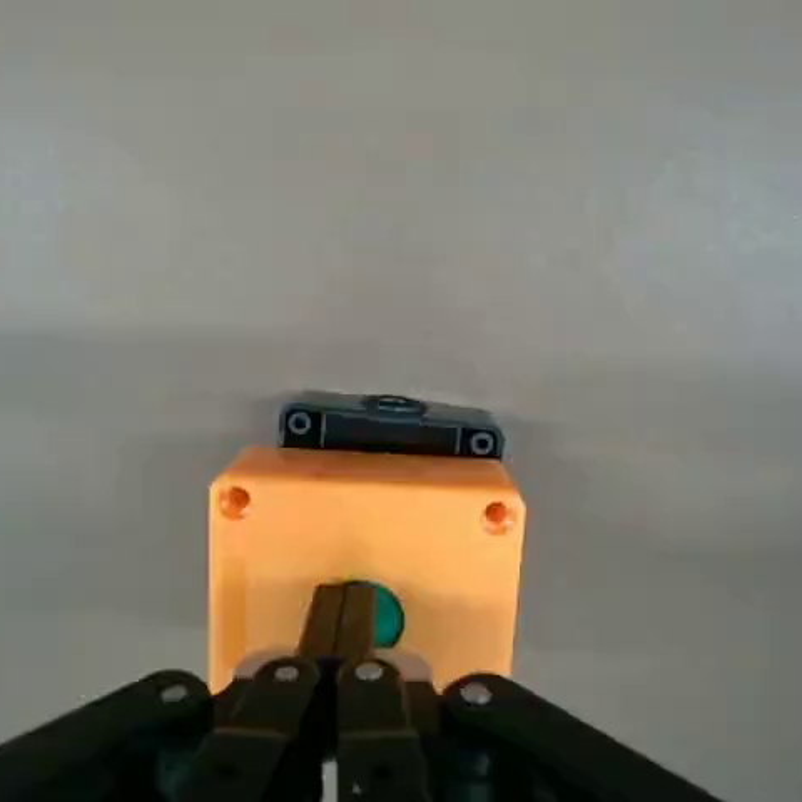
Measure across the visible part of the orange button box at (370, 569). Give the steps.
Physical size ~ 7.7 cm
Edge pixels: (208, 569), (520, 569)
Size in the image = 520 - 208 = 312 px
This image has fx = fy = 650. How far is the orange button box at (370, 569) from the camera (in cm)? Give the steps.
Distance from the camera = focal length * physical size / size in the image = 650 * 7.7 / 312 = 16.0 cm
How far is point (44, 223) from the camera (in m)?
0.22
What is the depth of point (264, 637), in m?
0.16
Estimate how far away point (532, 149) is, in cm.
21.4
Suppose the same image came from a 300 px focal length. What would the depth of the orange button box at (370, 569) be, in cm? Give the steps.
Distance from the camera = focal length * physical size / size in the image = 300 * 7.7 / 312 = 7.4 cm
